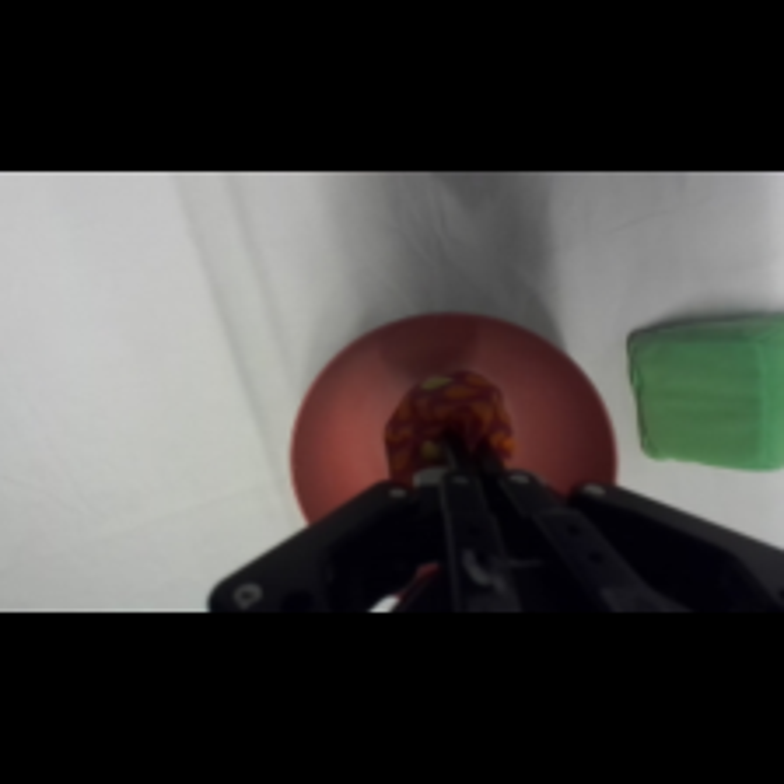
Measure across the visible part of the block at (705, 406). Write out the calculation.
True span: about 8.3 cm
Edge pixels: (705, 316), (705, 463)
Span in pixels = 463 - 316 = 147 px
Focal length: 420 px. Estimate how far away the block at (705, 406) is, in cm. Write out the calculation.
Depth = focal length * true span / span in pixels = 420 * 8.3 / 147 = 23.7 cm
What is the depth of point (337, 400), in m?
0.256
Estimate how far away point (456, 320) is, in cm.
20.8
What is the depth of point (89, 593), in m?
0.366
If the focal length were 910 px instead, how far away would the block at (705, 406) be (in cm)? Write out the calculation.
Depth = focal length * true span / span in pixels = 910 * 8.3 / 147 = 51.4 cm
